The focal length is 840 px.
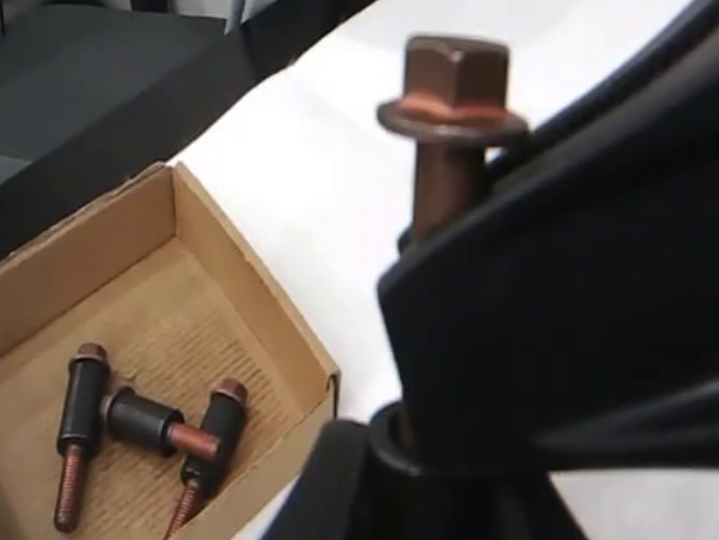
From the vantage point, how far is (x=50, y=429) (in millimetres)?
378

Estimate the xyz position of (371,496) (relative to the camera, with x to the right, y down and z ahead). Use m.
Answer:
(0.002, 0.027, 0.102)

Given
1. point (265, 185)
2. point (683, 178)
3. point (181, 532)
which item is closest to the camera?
point (683, 178)

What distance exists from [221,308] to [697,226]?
34.9cm

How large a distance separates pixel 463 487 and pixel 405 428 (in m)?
0.010

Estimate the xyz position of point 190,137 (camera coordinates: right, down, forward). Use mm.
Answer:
(-95, -75, 482)

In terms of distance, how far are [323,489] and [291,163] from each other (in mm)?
387

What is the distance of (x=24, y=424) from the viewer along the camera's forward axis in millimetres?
379

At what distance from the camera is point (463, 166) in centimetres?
8.8

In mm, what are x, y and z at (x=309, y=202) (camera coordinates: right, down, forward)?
(-27, -36, 455)

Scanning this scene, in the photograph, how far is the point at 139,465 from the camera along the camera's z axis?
0.367 metres

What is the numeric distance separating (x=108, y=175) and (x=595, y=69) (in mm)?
298

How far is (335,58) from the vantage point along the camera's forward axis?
532mm

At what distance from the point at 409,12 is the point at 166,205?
9.26 inches

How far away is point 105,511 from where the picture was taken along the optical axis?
1.172 ft

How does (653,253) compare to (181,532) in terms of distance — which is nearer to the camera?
(653,253)

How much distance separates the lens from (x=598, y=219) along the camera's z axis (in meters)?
0.079

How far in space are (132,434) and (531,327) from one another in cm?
30.0

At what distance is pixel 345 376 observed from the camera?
1.262ft

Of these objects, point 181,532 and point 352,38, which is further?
point 352,38

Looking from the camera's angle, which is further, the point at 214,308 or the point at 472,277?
the point at 214,308

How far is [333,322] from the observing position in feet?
1.328

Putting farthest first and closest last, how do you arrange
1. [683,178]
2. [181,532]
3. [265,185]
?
[265,185] > [181,532] > [683,178]
